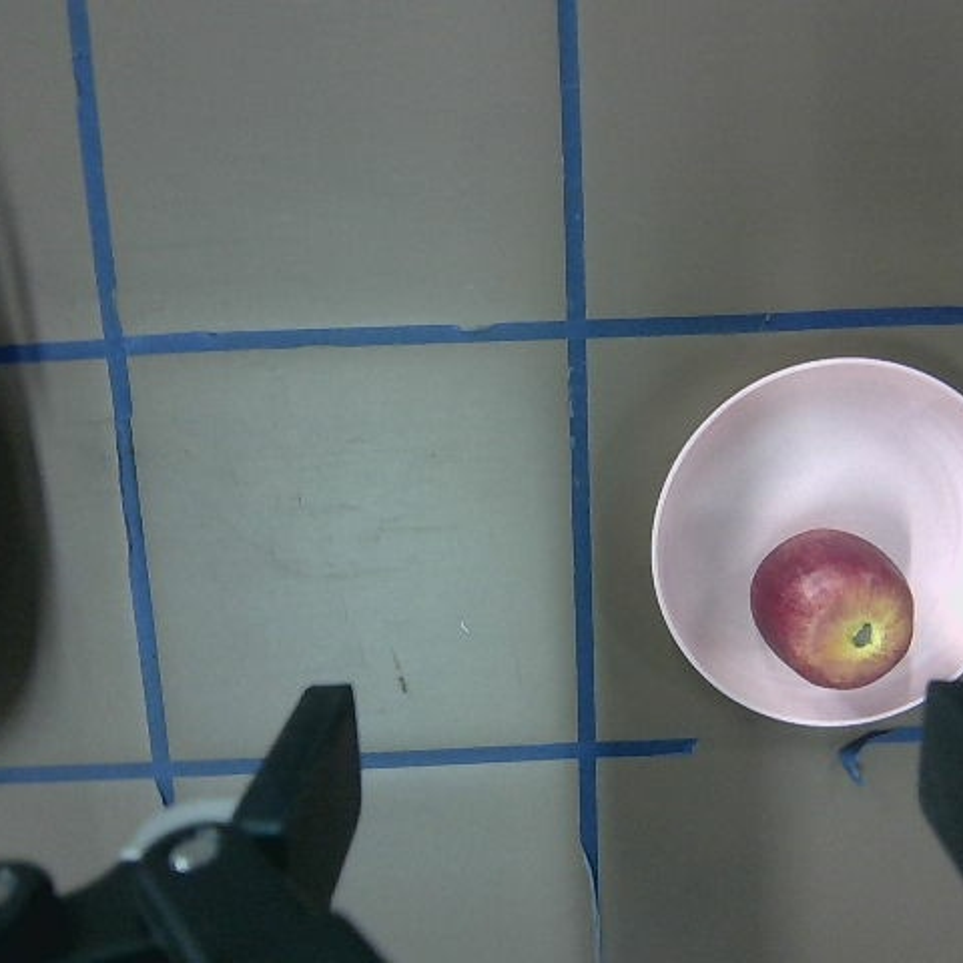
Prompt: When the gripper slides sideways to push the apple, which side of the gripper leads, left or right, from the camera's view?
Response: right

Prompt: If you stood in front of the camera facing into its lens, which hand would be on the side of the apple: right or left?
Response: left

